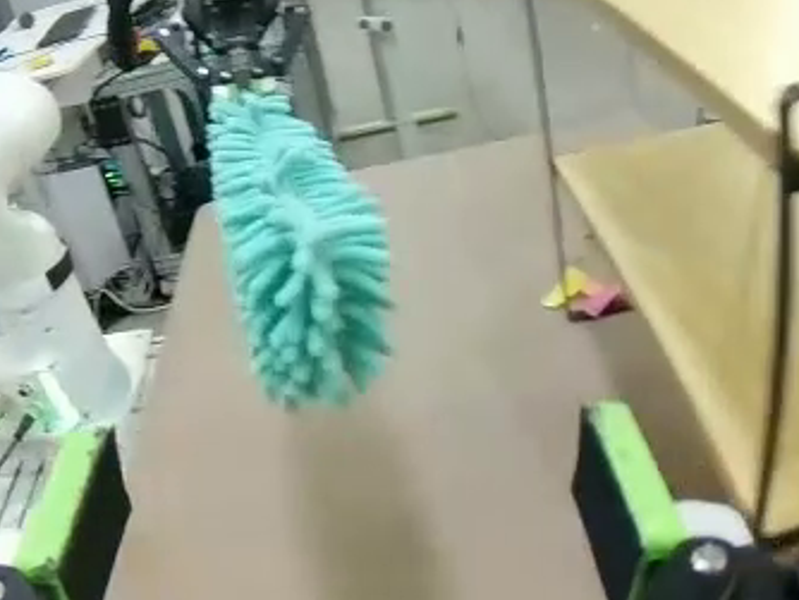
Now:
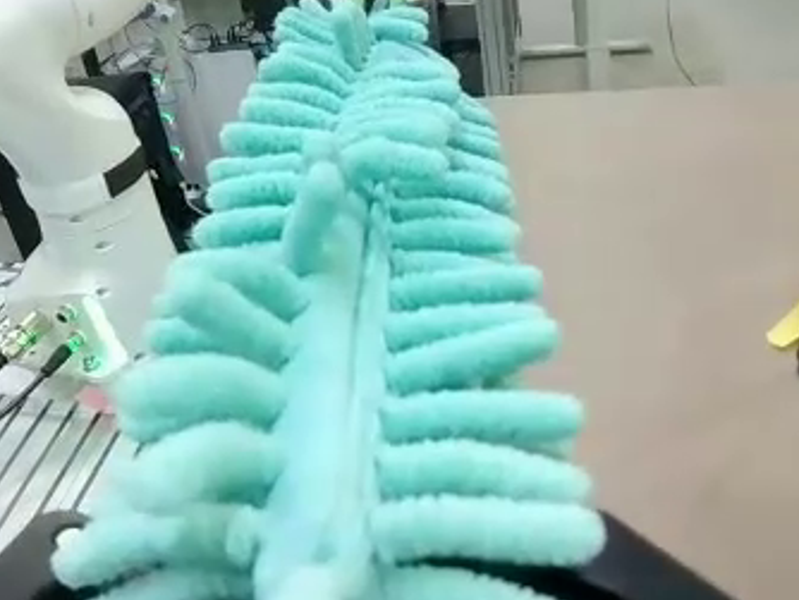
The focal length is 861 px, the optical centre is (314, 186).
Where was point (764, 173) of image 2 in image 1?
[534, 199]
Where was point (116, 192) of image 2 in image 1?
[55, 286]
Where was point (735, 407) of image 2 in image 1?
[526, 349]
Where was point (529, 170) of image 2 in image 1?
hidden
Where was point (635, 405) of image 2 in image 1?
[459, 360]
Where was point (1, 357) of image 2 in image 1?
out of view
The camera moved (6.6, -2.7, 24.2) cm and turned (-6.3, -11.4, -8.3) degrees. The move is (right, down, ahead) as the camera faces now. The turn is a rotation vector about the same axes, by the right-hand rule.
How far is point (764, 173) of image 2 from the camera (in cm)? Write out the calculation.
In image 1: (534, 199)
Lens distortion: too large to triangulate
Depth by eye ≈ 63.5 cm
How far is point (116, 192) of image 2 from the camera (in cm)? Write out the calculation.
In image 1: (55, 286)
Lens distortion: too large to triangulate
Depth by eye ≈ 73.0 cm
